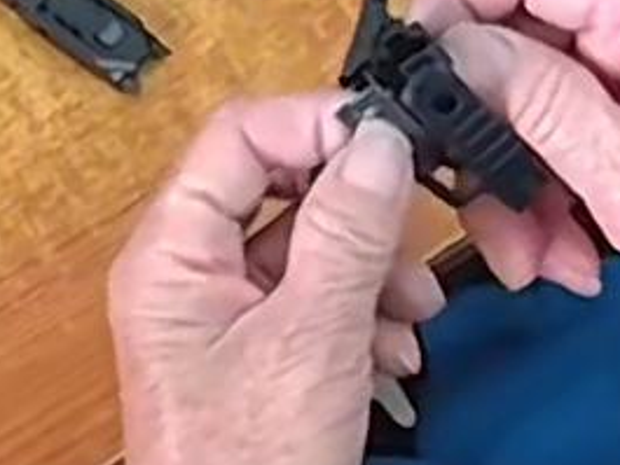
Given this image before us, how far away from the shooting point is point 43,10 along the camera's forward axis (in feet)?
1.42

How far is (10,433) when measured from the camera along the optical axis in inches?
15.90

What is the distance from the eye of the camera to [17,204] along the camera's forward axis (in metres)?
0.43

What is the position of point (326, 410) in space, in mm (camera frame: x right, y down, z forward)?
(3, 37, 277)

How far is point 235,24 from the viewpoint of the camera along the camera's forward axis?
1.468 ft

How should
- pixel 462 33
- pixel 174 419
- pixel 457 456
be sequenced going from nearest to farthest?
pixel 174 419 < pixel 462 33 < pixel 457 456

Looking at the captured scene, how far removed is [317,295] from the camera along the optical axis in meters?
0.28

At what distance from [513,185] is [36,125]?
0.612 ft

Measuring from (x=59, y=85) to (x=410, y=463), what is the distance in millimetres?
169

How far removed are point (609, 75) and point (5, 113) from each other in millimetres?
211

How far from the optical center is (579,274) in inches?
13.05

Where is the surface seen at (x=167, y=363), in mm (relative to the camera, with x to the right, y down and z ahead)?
(-30, 28, 280)

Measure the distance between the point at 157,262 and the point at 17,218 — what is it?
0.488ft

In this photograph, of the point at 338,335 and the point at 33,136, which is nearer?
the point at 338,335

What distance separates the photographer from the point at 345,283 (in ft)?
0.94

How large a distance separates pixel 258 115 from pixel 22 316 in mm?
149

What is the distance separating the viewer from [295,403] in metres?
0.27

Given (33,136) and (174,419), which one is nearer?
(174,419)

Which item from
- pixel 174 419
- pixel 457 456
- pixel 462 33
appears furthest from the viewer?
pixel 457 456

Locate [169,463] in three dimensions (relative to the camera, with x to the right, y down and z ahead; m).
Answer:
(-0.029, 0.048, 0.278)

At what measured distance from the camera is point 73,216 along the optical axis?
42.6 cm

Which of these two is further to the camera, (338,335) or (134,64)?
(134,64)
